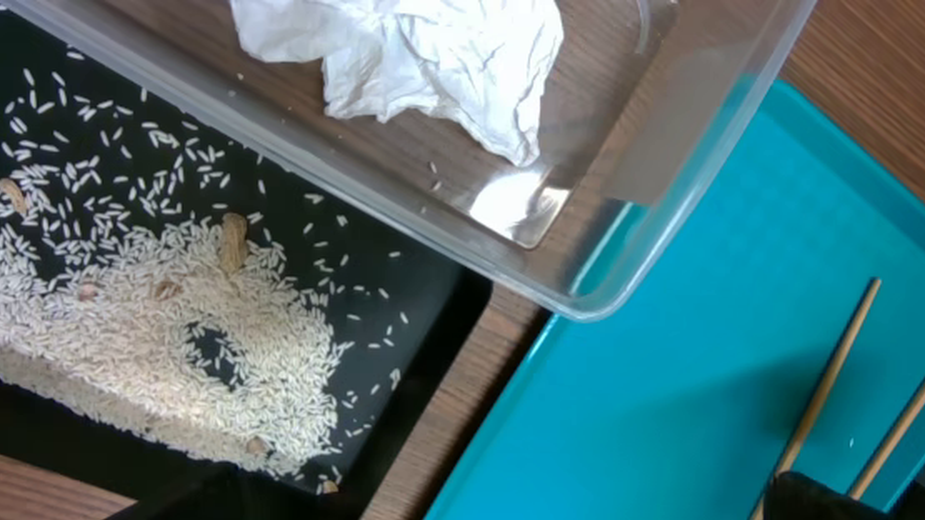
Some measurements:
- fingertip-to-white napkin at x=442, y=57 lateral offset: Left: 1.2 inches.
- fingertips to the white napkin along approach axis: 8.5 inches.
